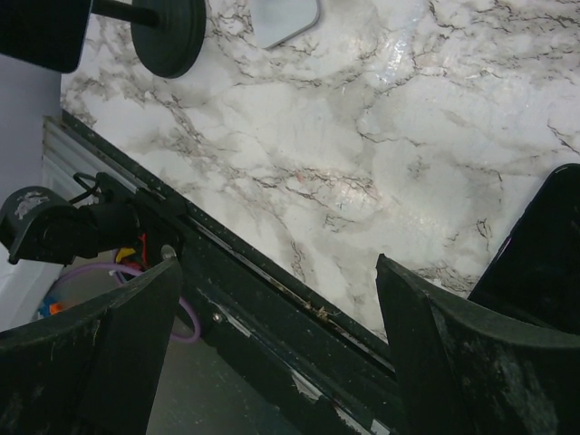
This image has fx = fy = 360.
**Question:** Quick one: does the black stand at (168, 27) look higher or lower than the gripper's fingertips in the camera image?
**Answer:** higher

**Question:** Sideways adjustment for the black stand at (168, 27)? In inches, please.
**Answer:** left: 4.8 in

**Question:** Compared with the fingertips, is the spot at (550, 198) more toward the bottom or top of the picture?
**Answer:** top

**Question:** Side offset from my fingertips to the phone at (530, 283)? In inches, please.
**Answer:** right: 6.2 in

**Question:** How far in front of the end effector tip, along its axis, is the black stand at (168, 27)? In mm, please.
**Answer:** 310 mm

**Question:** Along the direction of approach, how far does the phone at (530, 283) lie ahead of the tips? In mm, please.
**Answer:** 31 mm

